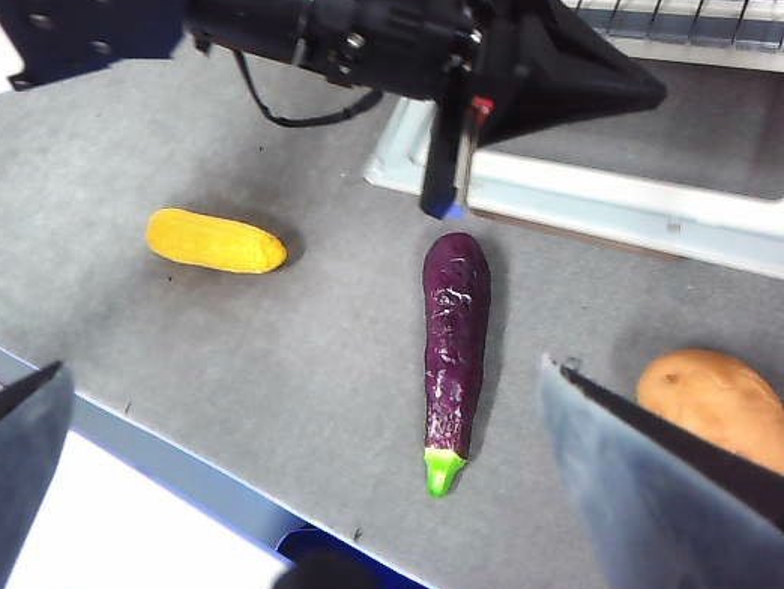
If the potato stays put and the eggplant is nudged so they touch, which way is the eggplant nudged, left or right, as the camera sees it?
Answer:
right
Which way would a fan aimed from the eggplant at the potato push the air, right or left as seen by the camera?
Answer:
right
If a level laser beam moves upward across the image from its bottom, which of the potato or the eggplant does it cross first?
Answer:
the potato
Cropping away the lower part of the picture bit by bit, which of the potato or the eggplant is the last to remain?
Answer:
the eggplant
